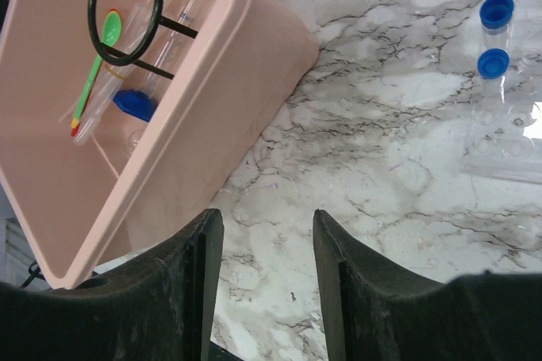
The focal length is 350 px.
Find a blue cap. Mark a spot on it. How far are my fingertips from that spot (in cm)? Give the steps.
Where the fingertips would meet: at (266, 216), depth ≈ 14.9 cm
Blue cap: at (493, 61), depth ≈ 16.0 cm
Forward = object depth − fingertip depth = 16.0 − 14.9 = 1.1 cm
Right of the fingertips ≈ 10.6 cm
Down from the fingertips ≈ -7.1 cm
Distance = √(forward² + right² + down²) = √(1.1² + 10.6² + (-7.1)²) = 12.8 cm
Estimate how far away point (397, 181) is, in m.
0.267
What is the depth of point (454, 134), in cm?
24.3
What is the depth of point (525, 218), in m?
0.224
